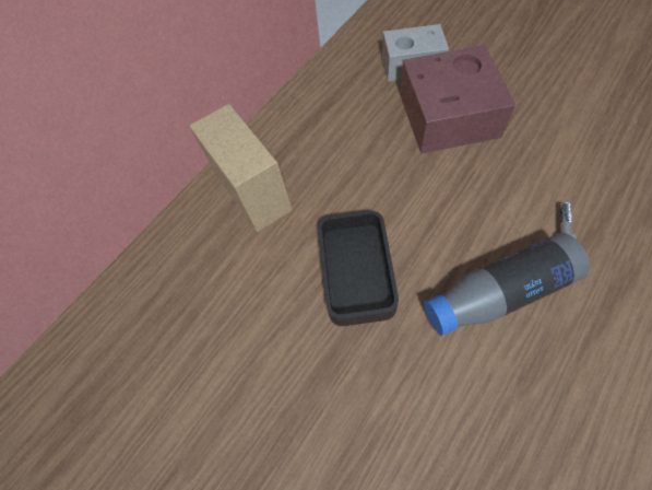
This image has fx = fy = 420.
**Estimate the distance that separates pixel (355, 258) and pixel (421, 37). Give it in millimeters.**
259

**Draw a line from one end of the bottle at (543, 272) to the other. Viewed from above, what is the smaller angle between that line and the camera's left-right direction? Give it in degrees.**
22

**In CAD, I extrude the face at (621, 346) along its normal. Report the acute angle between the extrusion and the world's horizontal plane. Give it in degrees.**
90

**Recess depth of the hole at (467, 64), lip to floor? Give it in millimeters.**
7

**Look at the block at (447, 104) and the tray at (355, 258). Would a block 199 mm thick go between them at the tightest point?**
nope

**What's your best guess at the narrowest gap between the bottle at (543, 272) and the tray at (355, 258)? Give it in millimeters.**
21

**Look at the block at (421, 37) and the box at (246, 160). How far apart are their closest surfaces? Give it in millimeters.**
178

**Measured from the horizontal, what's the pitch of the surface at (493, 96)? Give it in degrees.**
0

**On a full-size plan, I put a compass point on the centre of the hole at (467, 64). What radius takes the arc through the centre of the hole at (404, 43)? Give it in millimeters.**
76

